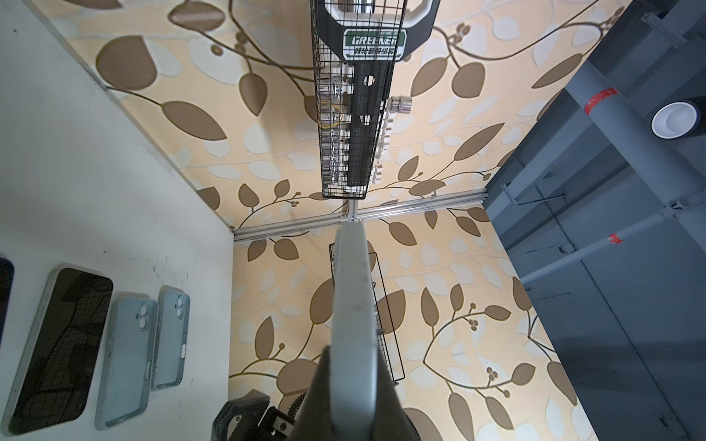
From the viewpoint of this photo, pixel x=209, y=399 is 21 inches away.
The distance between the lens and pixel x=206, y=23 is 14 inches.
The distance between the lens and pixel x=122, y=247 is 15 inches.
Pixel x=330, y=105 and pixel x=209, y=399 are 24 inches apart.
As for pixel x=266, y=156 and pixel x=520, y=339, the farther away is pixel x=520, y=339.
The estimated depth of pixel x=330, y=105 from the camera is 13 inches.
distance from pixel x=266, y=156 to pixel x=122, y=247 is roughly 13 inches
